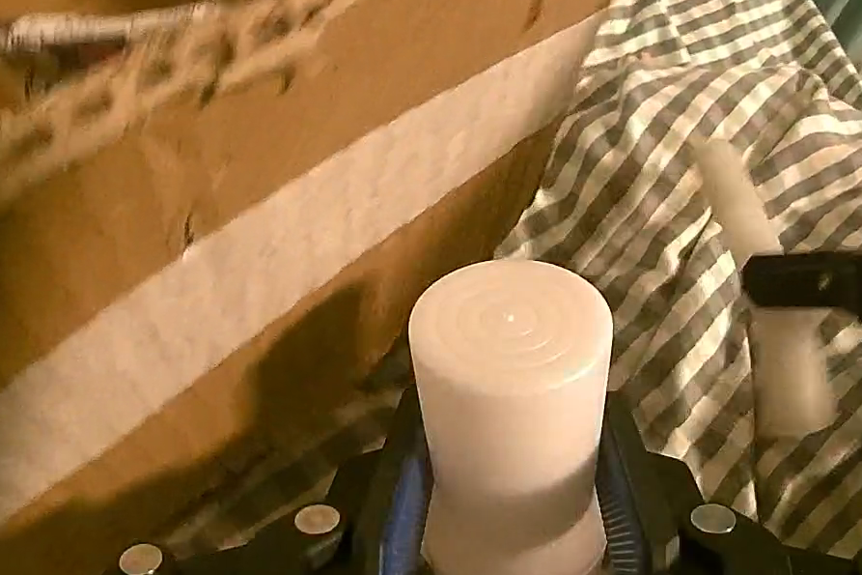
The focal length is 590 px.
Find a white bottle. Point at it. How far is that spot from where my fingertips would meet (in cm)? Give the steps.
Where the fingertips would meet: pixel (512, 407), depth ≈ 13.1 cm
White bottle: pixel (509, 426), depth ≈ 8.8 cm
Ahead = object depth - fingertip depth = 8.8 - 13.1 = -4.3 cm
Right of the fingertips ≈ 0.0 cm
Down from the fingertips ≈ -0.8 cm
Distance = √(ahead² + right² + down²) = √((-4.3)² + 0.0² + (-0.8)²) = 4.4 cm
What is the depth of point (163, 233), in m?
0.068
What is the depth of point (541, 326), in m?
0.094
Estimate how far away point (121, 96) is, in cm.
5.1
